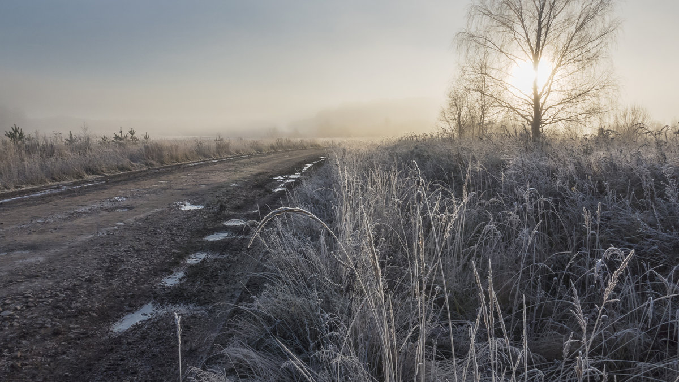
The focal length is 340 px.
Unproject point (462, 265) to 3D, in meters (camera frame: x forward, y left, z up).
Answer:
(2.81, -1.03, -0.63)

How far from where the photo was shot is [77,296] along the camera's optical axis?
2674mm

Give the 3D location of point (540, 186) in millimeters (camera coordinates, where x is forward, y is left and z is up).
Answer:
(3533, -2104, 45)

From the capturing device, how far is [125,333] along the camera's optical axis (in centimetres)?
230

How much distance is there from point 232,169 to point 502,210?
8.85m

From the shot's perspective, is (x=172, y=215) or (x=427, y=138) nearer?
(x=172, y=215)

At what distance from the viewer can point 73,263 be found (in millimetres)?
3254

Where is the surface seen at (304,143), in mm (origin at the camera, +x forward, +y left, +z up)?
(35094, 3626, 4923)

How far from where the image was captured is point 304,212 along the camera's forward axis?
118cm

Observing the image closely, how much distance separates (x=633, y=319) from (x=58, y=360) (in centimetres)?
337

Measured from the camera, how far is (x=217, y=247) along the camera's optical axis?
3918 mm

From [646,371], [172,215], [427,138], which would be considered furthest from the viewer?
[427,138]

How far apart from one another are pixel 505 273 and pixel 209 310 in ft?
7.46

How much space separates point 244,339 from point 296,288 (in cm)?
53

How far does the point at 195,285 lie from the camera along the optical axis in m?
3.00

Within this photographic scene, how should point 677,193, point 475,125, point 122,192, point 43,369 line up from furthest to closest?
point 475,125
point 122,192
point 677,193
point 43,369

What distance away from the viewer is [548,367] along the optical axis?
74.1 inches

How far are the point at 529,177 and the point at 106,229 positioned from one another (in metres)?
5.08

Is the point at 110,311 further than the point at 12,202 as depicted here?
No

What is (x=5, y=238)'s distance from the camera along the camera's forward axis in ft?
12.6

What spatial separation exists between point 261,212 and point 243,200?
3.73ft

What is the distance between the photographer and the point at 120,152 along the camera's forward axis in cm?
1220

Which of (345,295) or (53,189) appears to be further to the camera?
(53,189)
